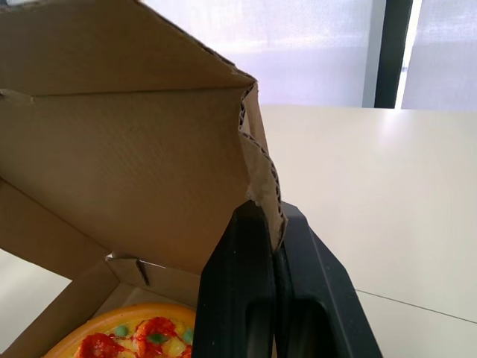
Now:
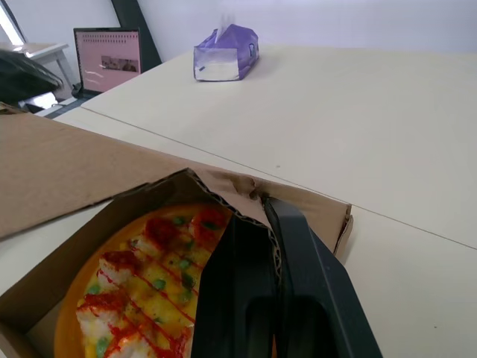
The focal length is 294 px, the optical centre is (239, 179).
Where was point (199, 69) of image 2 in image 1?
hidden
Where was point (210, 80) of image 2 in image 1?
hidden
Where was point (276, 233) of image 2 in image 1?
on the gripper
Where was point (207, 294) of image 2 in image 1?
on the gripper
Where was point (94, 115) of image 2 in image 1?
out of view
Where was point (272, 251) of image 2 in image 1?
on the gripper
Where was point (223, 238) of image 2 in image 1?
on the gripper
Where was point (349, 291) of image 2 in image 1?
on the gripper
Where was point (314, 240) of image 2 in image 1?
on the gripper
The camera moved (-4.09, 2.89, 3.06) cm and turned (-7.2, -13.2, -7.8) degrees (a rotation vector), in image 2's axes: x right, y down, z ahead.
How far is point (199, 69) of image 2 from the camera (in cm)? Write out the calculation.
Same point in image 1: hidden, so can't triangulate
Depth ≈ 60.7 cm
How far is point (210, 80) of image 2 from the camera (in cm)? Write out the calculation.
Same point in image 1: hidden, so can't triangulate
Depth ≈ 61.1 cm
